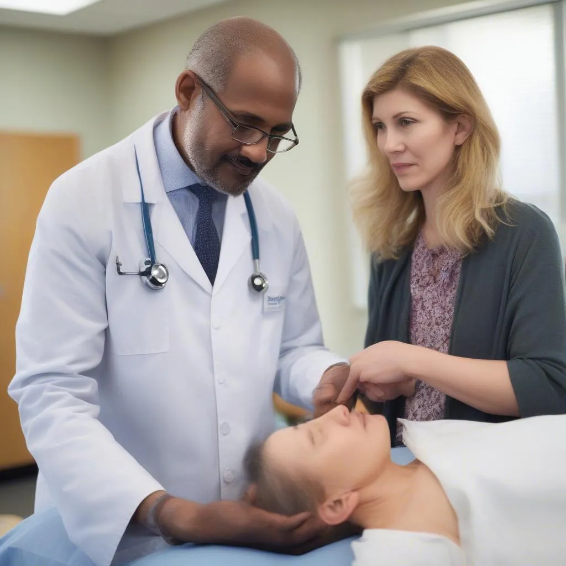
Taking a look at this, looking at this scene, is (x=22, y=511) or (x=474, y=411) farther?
(x=22, y=511)

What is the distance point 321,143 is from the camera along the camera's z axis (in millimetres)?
4484

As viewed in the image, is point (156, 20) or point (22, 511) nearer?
point (22, 511)

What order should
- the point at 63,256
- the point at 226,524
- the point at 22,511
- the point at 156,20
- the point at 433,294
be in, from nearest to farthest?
the point at 226,524 → the point at 63,256 → the point at 433,294 → the point at 22,511 → the point at 156,20

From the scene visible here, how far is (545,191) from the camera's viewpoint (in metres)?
3.61

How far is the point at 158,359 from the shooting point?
1.43 meters

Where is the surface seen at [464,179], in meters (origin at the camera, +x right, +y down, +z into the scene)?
(0.41, -0.23, 1.59)

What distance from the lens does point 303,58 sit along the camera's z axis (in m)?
4.45

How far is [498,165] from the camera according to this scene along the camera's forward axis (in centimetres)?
167

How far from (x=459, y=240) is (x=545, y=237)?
0.58 ft

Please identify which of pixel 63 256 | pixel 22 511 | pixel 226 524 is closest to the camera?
pixel 226 524

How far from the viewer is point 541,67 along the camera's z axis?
11.5ft

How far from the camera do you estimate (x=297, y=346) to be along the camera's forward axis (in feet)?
5.73

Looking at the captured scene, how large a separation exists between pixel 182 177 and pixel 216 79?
0.24 metres

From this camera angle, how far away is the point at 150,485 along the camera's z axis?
1.20 meters

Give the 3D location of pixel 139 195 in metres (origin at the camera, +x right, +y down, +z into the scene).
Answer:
(-0.30, -0.18, 1.48)

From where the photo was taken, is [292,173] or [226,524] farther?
[292,173]

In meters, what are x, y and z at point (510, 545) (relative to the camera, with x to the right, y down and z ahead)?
(0.36, 0.42, 1.12)

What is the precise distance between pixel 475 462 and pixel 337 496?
0.25 m

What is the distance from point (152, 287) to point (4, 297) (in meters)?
3.64

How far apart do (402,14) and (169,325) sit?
10.2ft

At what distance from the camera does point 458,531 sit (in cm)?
115

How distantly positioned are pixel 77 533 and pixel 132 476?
15 centimetres
